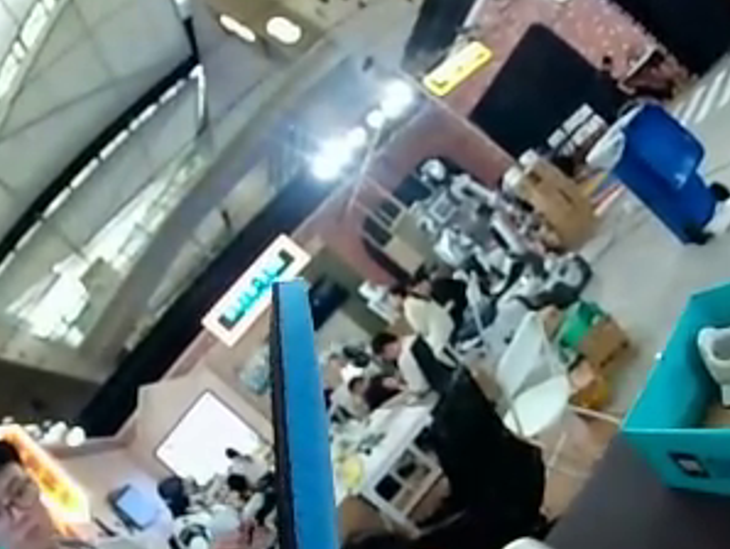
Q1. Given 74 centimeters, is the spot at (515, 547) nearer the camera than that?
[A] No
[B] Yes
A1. B

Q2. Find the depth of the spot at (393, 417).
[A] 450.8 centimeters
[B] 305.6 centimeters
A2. B

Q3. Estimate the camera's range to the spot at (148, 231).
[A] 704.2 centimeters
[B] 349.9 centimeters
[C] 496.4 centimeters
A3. A

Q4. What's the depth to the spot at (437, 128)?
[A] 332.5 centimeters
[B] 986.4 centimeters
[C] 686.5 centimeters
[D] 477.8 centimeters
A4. C

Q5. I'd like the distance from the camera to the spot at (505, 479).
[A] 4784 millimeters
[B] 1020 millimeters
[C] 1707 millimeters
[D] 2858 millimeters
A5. C

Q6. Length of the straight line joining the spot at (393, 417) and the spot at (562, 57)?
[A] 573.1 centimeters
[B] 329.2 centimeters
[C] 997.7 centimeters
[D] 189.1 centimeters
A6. A

